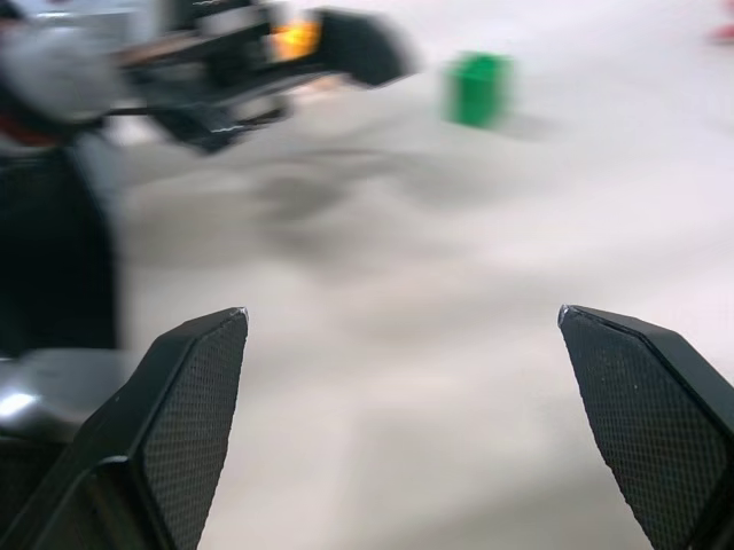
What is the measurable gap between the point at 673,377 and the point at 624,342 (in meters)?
0.012

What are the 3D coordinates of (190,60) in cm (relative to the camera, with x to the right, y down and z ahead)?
(-7.7, -9.7, 20.4)

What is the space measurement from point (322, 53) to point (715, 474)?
0.220m

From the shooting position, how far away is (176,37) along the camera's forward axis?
0.200 metres

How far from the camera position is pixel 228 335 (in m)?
0.088

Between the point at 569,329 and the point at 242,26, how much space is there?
196 millimetres

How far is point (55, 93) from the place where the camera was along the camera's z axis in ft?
0.857

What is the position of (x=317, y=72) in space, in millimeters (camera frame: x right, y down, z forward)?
(-23, -104, 233)

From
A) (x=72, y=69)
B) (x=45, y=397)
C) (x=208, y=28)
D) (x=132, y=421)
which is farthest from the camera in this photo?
(x=45, y=397)

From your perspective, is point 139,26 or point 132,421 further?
point 139,26

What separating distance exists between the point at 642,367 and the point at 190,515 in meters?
0.075

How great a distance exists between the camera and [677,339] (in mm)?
75

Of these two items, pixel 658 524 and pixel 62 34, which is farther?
pixel 62 34

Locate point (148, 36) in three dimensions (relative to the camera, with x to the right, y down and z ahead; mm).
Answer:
(-98, -110, 207)

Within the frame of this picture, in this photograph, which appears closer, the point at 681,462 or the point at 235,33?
the point at 681,462

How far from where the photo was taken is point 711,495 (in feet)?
0.196

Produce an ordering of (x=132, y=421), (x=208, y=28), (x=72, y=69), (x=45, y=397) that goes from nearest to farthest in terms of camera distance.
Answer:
1. (x=132, y=421)
2. (x=208, y=28)
3. (x=72, y=69)
4. (x=45, y=397)

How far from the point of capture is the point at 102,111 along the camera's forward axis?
10.94 inches

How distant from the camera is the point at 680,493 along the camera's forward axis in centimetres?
6.5

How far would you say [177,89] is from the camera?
204 mm

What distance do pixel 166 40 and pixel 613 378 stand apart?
0.216 m

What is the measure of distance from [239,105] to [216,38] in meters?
0.031

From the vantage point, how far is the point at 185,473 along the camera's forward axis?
0.066 m
